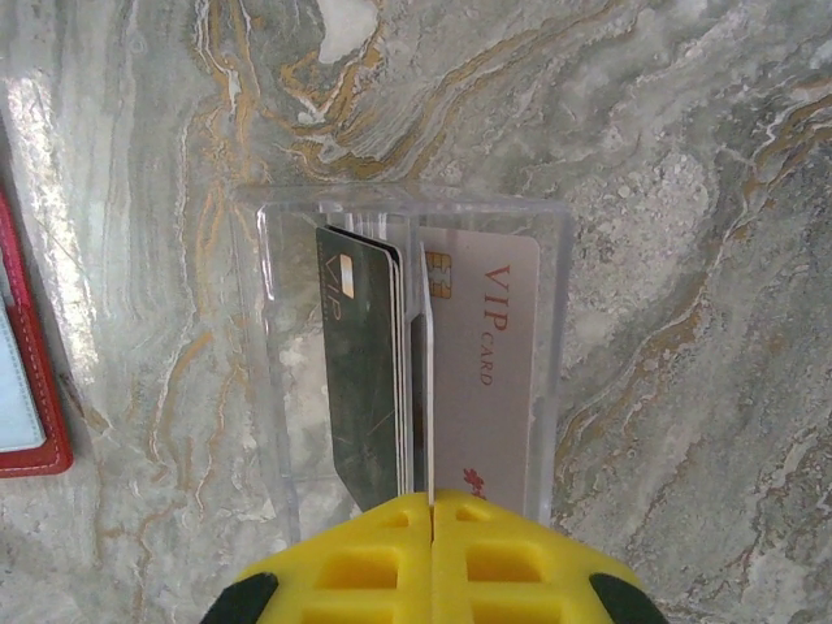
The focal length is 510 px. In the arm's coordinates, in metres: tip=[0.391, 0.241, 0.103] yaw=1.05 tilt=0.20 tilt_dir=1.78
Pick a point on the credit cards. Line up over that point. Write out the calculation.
Credit cards: pixel (364, 377)
Going straight down, the gripper lands at: (403, 426)
Offset right in the picture ≈ -0.008 m
Offset up in the picture ≈ 0.004 m
Picture right, in the arm's axes = (cos(yaw), sin(yaw)) = (cos(1.05), sin(1.05)) = (0.498, 0.867)
Picture up, in the arm's axes = (-sin(yaw), cos(yaw)) = (-0.867, 0.498)
Move = offset right × picture right + offset up × picture up = -0.008 × (0.498, 0.867) + 0.004 × (-0.867, 0.498) = (-0.007, -0.005) m
Target = tip + move = (0.391, 0.241) + (-0.007, -0.005) = (0.384, 0.236) m
Distance to move = √((-0.007)² + (-0.005)²) = 0.009 m
Lined up before moving (within 0.02 m)? 0.009 < 0.02, so yes
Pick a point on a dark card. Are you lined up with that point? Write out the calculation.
Dark card: pixel (371, 429)
Going straight down, the gripper lands at: (403, 426)
Offset right in the picture ≈ -0.007 m
Offset up in the picture ≈ -0.010 m
Picture right, in the arm's axes = (cos(yaw), sin(yaw)) = (cos(1.05), sin(1.05)) = (0.498, 0.867)
Picture up, in the arm's axes = (-sin(yaw), cos(yaw)) = (-0.867, 0.498)
Move = offset right × picture right + offset up × picture up = -0.007 × (0.498, 0.867) + (-0.010) × (-0.867, 0.498) = (0.005, -0.011) m
Target = tip + move = (0.391, 0.241) + (0.005, -0.011) = (0.396, 0.230) m
Distance to move = √(0.005² + (-0.011)²) = 0.012 m
Lined up (within 0.02 m)? 0.012 < 0.02, so yes
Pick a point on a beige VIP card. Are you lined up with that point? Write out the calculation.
Beige VIP card: pixel (488, 377)
Going straight down, the gripper lands at: (403, 426)
Offset right in the picture ≈ 0.021 m
Offset up in the picture ≈ 0.009 m
Picture right, in the arm's axes = (cos(yaw), sin(yaw)) = (cos(1.05), sin(1.05)) = (0.498, 0.867)
Picture up, in the arm's axes = (-sin(yaw), cos(yaw)) = (-0.867, 0.498)
Move = offset right × picture right + offset up × picture up = 0.021 × (0.498, 0.867) + 0.009 × (-0.867, 0.498) = (0.003, 0.023) m
Target = tip + move = (0.391, 0.241) + (0.003, 0.023) = (0.394, 0.264) m
Distance to move = √(0.003² + 0.023²) = 0.023 m
Lined up (within 0.02 m)? 0.023 ≥ 0.02, so no
